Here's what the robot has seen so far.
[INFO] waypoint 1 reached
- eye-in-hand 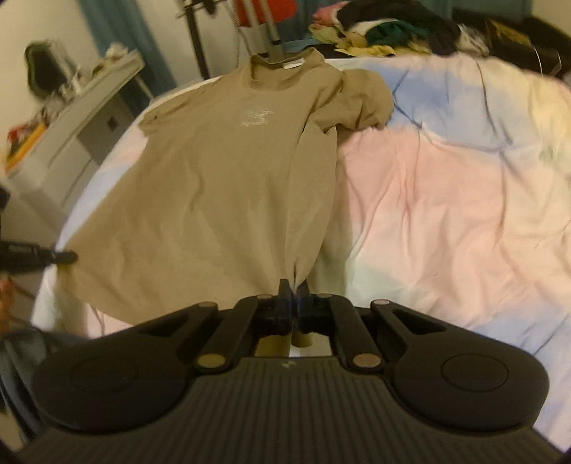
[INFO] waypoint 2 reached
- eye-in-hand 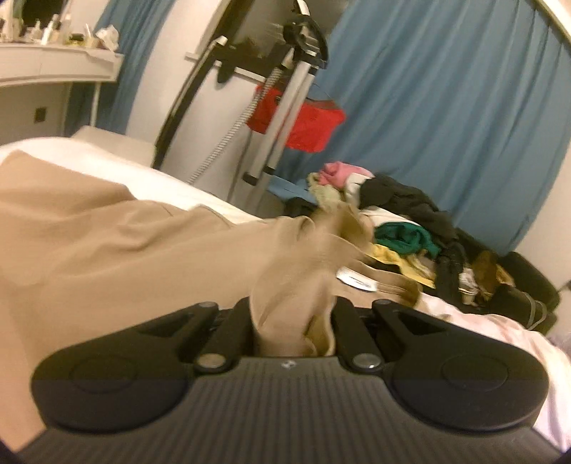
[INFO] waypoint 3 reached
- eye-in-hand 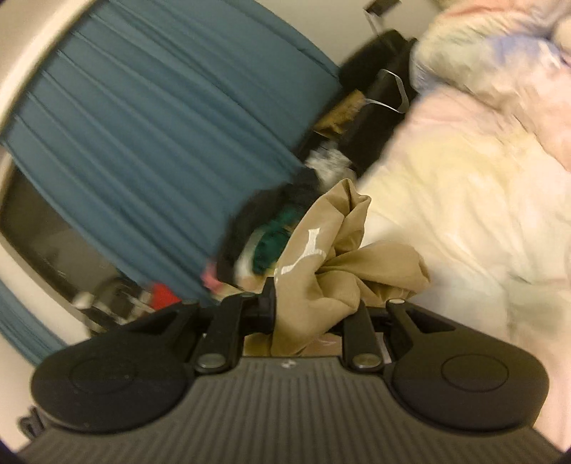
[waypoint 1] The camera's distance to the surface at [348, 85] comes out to 46.3 centimeters.
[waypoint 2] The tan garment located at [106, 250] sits 16.5 centimeters from the camera.
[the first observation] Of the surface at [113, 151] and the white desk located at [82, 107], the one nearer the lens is the surface at [113, 151].
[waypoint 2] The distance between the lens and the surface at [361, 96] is 113.4 centimeters.
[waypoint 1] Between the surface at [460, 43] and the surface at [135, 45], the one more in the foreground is the surface at [460, 43].
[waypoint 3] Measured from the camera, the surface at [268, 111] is 141.0 centimeters away.
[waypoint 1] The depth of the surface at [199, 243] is 32.7 centimeters.
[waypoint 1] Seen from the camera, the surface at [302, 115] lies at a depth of 44.1 centimeters.
